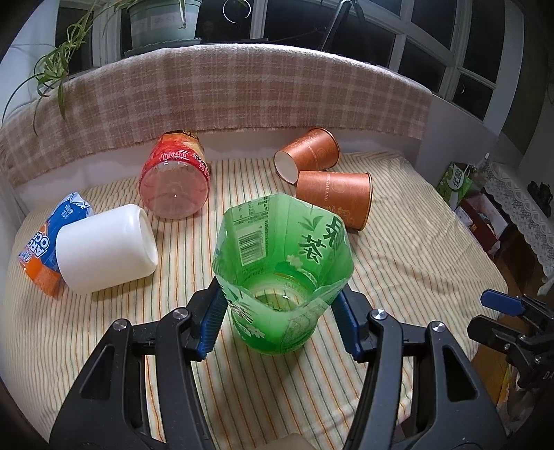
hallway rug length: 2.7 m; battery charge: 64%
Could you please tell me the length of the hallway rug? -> The hallway rug is 2.7 m long.
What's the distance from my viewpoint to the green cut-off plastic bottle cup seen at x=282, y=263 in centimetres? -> 13.3 cm.
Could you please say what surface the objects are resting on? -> They are resting on a striped fabric surface in front of a curved, plaid-covered ledge by some windows.
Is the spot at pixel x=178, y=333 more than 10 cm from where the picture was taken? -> Nope.
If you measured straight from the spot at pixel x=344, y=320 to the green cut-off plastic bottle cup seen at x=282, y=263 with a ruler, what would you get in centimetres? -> 6.0 cm.
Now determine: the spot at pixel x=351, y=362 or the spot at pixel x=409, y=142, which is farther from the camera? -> The spot at pixel x=409, y=142.
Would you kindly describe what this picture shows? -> A black two-fingered gripper is at a green translucent container with dark characters on it, with two copper-coloured cups, a white cylinder, a red-labelled container and a blue and orange can lying nearby on striped fabric.
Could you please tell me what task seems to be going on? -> The gripper seems to be picking up or placing a green translucent cup-like container.
